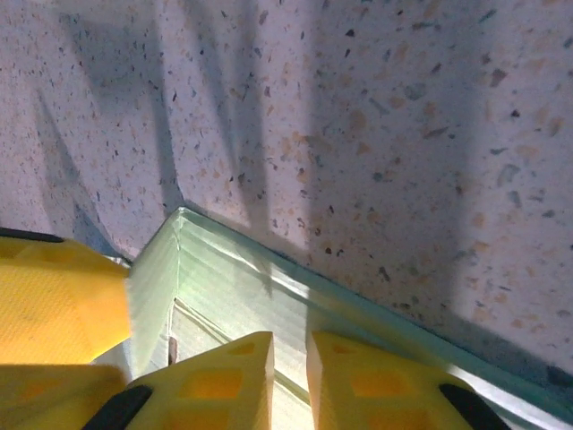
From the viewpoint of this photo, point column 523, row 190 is 2.3 in away.
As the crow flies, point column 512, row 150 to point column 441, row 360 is 1.7 in.
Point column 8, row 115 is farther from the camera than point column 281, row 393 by 4.1 in.
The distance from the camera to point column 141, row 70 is 4.7 in.
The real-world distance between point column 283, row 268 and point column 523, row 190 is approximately 2.3 in.
